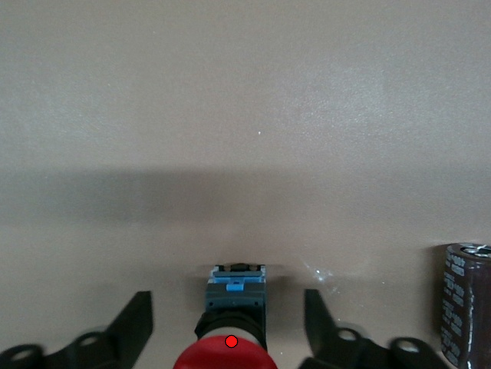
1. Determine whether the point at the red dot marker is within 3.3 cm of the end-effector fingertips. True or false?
false
